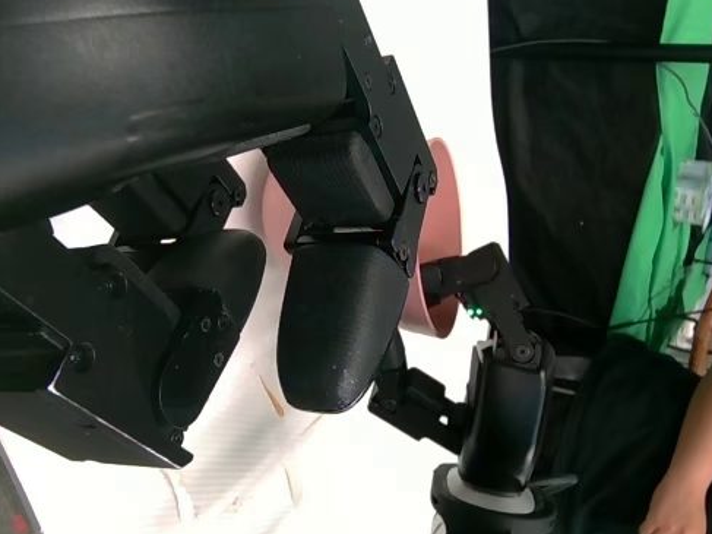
[request] Kindly provide the distance between the point at [529, 170] and the point at [614, 444].
[a] 0.469 m [b] 0.695 m
[reply] [a]
[request] Guess how far the point at [260, 332] is from the lens.
[a] 0.401 m [b] 0.234 m
[reply] [a]
[request] Find the depth of the point at [614, 444].
[a] 2.324 m [b] 1.460 m [c] 0.917 m [d] 3.699 m
[reply] [c]
[request] Which is at less depth: the point at [529, 170] or the point at [648, 57]?
[a] the point at [648, 57] [b] the point at [529, 170]
[reply] [a]
